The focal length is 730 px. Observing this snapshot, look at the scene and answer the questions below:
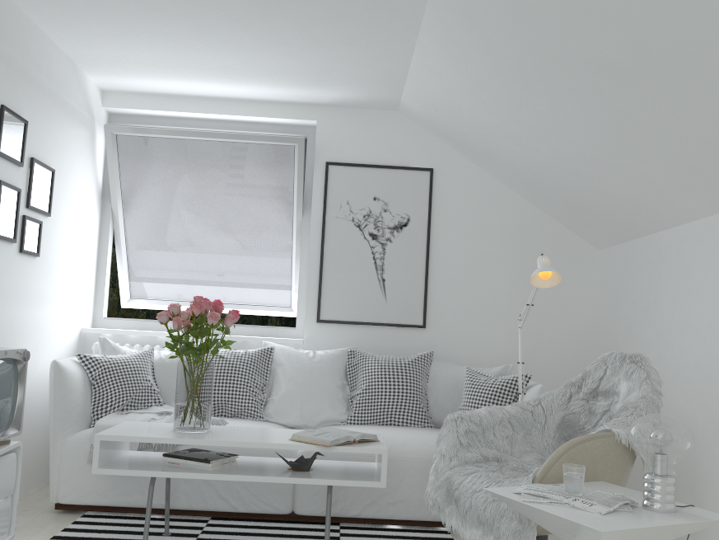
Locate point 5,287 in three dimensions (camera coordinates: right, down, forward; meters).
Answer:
(-1.74, 0.09, 3.61)

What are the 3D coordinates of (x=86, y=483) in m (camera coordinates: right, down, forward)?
(-1.37, 1.07, 3.64)

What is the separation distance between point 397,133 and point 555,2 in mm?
2279

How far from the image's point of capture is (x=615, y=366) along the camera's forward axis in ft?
10.0

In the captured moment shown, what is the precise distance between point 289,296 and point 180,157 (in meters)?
1.24

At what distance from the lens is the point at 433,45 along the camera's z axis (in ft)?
12.1

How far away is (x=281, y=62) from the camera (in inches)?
164

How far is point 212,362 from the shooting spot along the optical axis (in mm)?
3242

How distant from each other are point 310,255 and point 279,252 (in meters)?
0.39

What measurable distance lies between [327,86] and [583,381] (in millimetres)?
2421

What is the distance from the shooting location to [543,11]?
2.81 m

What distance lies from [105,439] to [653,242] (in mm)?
3002

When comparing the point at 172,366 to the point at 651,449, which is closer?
the point at 651,449

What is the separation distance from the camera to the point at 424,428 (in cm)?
413

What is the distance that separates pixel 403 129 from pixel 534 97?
1542mm

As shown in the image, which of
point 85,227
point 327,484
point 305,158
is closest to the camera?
point 327,484

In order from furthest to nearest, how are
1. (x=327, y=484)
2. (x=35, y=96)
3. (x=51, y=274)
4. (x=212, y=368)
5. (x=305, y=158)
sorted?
(x=305, y=158) → (x=51, y=274) → (x=35, y=96) → (x=212, y=368) → (x=327, y=484)

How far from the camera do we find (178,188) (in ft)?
16.3

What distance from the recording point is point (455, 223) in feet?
16.1

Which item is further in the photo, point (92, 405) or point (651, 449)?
point (92, 405)

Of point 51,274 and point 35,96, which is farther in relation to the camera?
point 51,274

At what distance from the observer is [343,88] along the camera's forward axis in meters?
4.55

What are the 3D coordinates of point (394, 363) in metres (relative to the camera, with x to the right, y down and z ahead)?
(0.21, 0.55, 4.33)
